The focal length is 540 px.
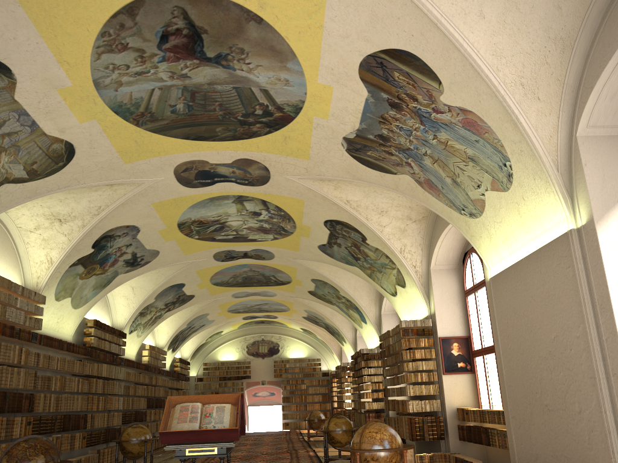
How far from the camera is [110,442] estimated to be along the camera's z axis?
69.8 feet

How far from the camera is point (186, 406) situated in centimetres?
895

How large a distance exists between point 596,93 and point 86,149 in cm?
940

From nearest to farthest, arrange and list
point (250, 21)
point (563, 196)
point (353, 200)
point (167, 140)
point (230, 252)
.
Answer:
point (563, 196) → point (250, 21) → point (167, 140) → point (353, 200) → point (230, 252)

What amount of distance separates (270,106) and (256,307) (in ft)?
76.0

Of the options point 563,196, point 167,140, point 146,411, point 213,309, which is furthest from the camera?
point 213,309

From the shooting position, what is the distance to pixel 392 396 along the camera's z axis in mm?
16124

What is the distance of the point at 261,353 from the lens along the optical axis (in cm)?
3944

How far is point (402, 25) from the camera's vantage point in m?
7.51

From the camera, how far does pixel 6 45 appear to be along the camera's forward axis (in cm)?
793

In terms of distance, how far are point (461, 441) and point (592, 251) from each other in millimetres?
8256

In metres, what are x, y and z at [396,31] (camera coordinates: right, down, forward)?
(1.26, -3.02, 7.66)

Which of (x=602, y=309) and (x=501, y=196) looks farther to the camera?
(x=501, y=196)

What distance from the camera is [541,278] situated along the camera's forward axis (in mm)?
8560

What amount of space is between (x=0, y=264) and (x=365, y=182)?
9.29 meters

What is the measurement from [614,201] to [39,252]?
1350 cm

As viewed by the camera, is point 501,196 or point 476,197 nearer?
point 501,196

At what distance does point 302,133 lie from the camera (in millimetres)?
11369

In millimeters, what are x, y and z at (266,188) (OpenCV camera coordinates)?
(-1161, -1469, 14599)

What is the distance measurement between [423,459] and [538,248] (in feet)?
23.5

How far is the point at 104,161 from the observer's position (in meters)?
11.9

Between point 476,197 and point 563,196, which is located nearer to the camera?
point 563,196

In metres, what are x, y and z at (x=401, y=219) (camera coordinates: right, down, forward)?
(2.51, -0.61, 14.61)
